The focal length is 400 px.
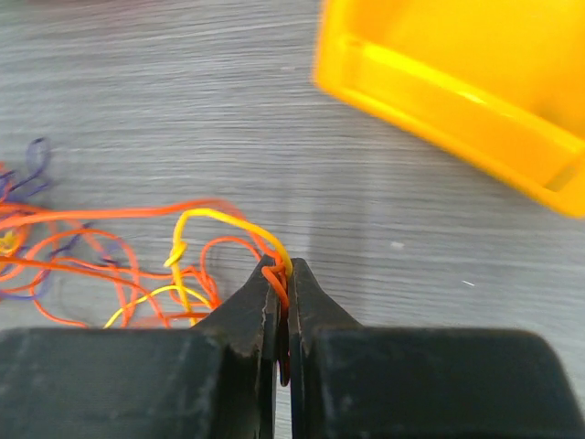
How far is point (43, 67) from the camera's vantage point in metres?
0.255

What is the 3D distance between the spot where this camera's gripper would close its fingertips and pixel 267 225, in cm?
6.1

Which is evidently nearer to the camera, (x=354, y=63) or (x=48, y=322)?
(x=354, y=63)

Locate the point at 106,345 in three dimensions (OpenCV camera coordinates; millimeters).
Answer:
(-16, 11, 34)

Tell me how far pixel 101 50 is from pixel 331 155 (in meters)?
0.161

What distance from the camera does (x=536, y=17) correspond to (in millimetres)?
176

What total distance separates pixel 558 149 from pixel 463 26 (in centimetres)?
8.4

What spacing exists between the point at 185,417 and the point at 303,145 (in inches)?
7.21

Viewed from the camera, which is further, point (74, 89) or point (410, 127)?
point (74, 89)

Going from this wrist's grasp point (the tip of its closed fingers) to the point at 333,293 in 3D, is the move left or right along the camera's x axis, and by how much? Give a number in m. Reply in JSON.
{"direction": "right", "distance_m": 0.024}

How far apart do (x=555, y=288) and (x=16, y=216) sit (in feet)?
0.999

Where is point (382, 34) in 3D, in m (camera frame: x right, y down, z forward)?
(0.042, -0.087, 0.186)

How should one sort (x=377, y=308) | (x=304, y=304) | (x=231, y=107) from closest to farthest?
(x=304, y=304), (x=377, y=308), (x=231, y=107)

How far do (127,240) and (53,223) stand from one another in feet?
0.186

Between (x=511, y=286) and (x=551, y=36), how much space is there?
113mm

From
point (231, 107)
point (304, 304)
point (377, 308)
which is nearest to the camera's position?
point (304, 304)

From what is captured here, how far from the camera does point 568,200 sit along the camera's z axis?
0.142 m

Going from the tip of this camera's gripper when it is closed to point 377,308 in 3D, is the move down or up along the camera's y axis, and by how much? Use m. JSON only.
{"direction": "down", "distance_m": 0.026}

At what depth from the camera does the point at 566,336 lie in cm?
16.9

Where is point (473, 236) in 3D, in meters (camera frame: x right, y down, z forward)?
(0.083, 0.008, 0.181)

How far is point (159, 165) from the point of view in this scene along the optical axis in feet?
0.748

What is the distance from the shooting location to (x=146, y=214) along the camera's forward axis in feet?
0.750

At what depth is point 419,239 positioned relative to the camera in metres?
0.187

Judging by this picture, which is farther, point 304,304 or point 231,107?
point 231,107

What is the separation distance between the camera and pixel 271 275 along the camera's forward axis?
12.0 cm

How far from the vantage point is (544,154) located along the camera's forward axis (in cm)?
13.8

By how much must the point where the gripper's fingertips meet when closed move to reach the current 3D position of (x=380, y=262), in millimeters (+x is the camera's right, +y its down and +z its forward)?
(46, 3, 42)
